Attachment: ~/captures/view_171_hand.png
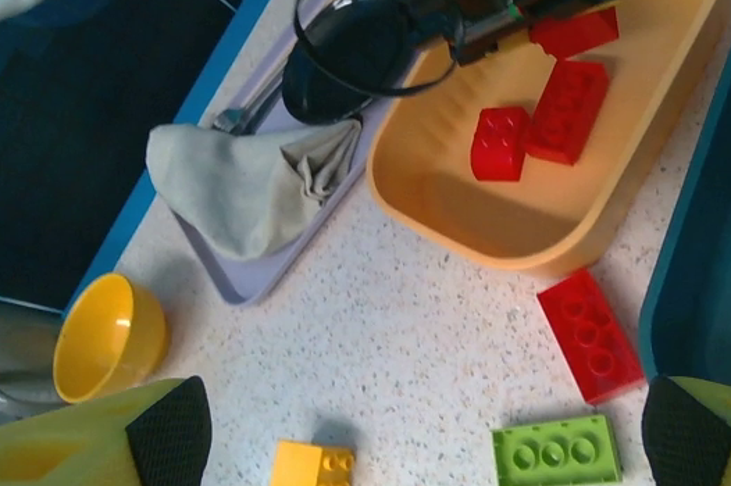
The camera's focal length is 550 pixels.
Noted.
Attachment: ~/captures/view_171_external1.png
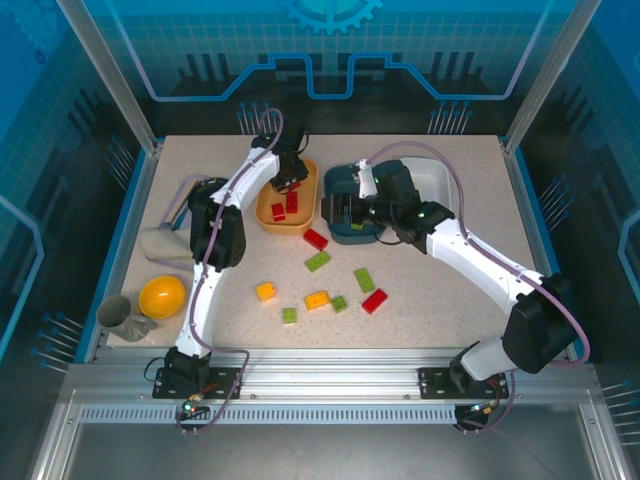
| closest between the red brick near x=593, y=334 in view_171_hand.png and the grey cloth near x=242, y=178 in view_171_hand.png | the red brick |
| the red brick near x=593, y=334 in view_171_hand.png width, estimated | 3.3 cm |
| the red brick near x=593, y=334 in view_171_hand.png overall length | 6.4 cm |
